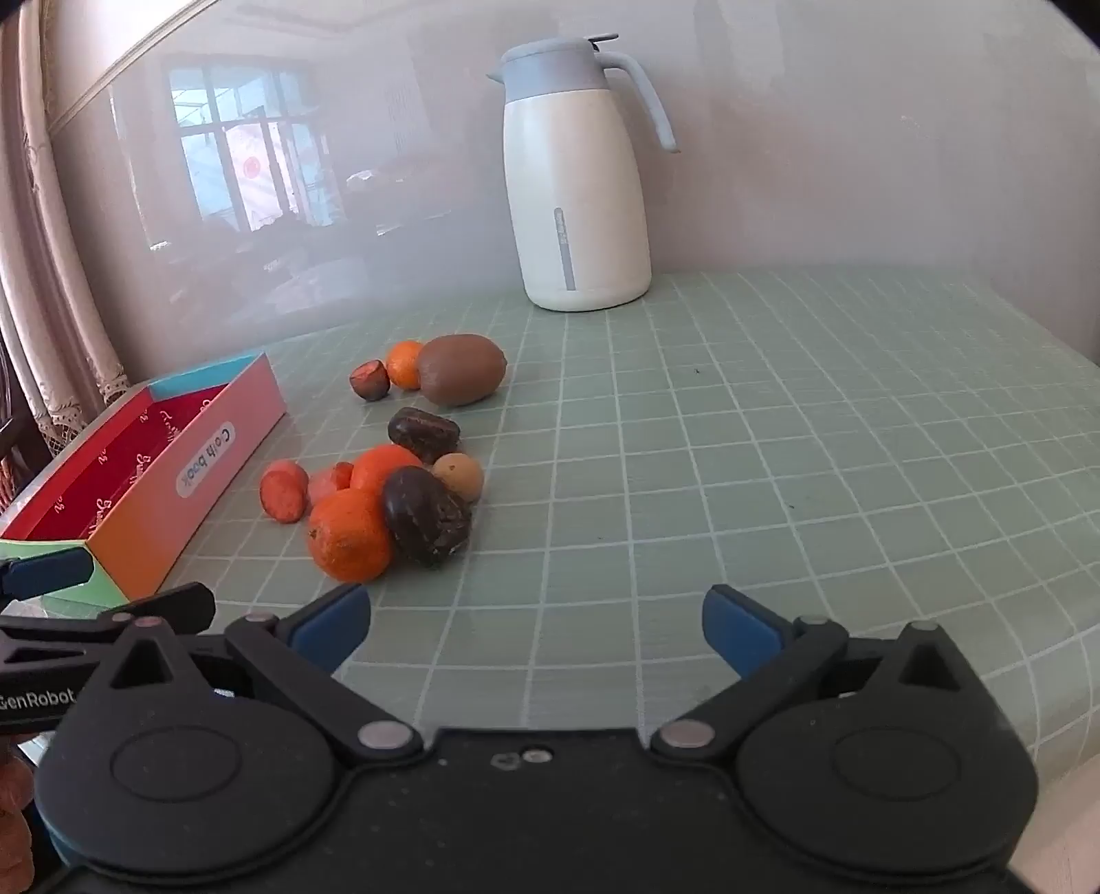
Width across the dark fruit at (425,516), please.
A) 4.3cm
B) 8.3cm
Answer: A
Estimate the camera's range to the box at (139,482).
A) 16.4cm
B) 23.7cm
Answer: B
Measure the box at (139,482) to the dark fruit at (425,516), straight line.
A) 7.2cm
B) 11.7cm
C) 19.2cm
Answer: C
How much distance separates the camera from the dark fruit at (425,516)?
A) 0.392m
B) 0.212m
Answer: B
